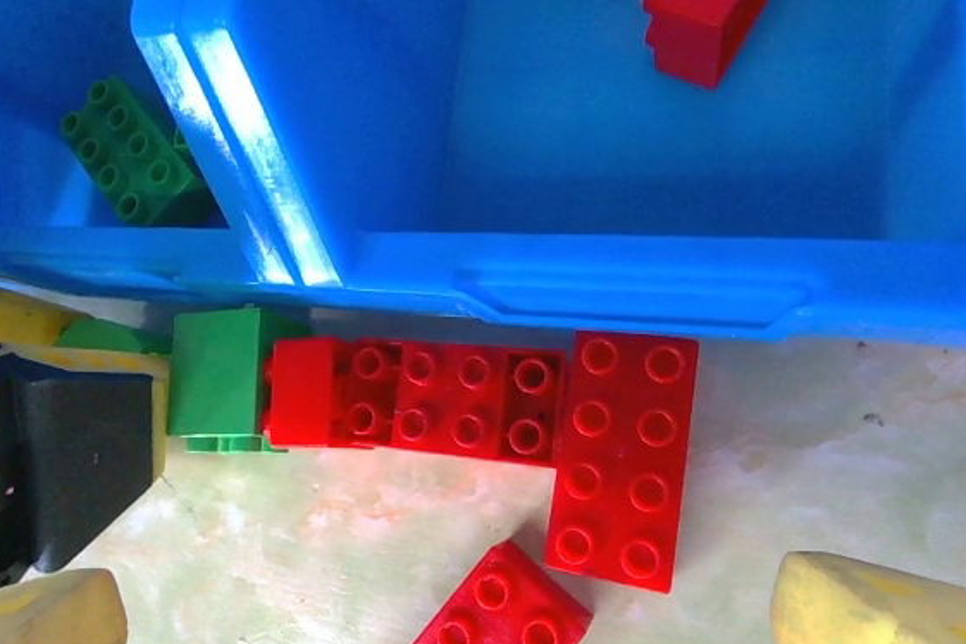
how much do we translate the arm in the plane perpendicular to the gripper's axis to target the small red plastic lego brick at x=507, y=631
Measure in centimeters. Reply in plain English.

I'd say 2 cm to the right and 7 cm down.

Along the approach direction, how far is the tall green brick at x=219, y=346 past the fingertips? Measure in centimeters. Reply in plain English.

11 cm ahead.

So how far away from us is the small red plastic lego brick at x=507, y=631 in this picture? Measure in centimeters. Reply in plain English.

The depth is 17 cm.

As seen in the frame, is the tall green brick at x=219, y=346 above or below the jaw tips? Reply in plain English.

The tall green brick at x=219, y=346 appears above the jaw tips in the frame.

